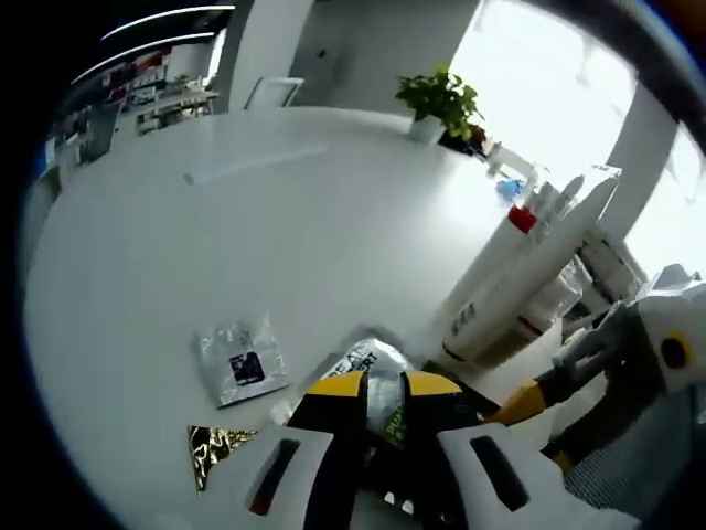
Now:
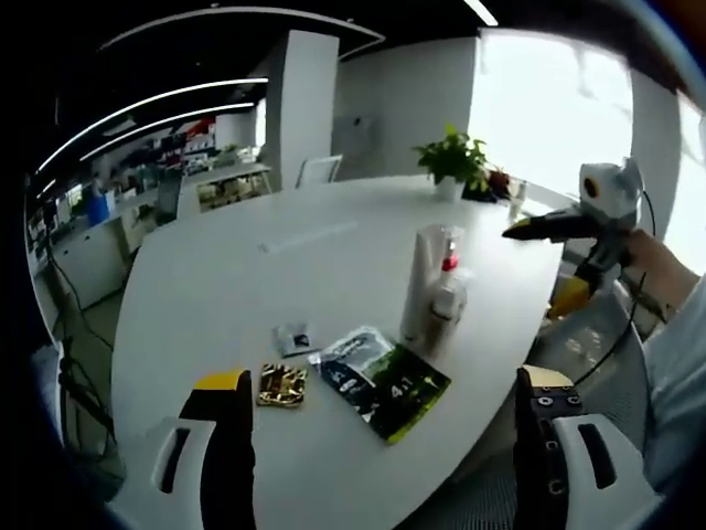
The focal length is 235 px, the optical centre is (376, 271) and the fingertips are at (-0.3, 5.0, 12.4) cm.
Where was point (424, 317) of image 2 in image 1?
[499, 322]
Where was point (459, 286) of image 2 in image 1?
[572, 282]
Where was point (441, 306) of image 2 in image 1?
[541, 312]
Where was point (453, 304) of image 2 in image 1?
[558, 310]
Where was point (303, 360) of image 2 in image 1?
[260, 414]
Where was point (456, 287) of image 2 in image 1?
[569, 282]
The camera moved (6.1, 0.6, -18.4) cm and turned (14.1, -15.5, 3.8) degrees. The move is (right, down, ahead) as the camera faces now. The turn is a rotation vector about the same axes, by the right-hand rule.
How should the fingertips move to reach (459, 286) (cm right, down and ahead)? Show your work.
In image 1: (572, 282)
Lens distortion: too large to triangulate
Depth by eye ~ 25.7 cm
Right of the camera ~ 9.5 cm
Down from the camera ~ 1.7 cm
From the fingertips = (right, down, depth) - fingertips = (9.5, 1.7, 25.7) - (-0.3, 5.0, 12.4) = (9.8, -3.3, 13.3) cm
Between the fingers? no
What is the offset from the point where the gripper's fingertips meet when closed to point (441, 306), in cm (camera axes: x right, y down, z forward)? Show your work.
In image 1: (541, 312)
Lens distortion: too large to triangulate
Depth by eye ~ 26.3 cm
Right of the camera ~ 7.6 cm
Down from the camera ~ 4.0 cm
From the fingertips = (right, down, depth) - fingertips = (7.6, 4.0, 26.3) - (-0.3, 5.0, 12.4) = (7.9, -1.0, 13.9) cm
Between the fingers? no
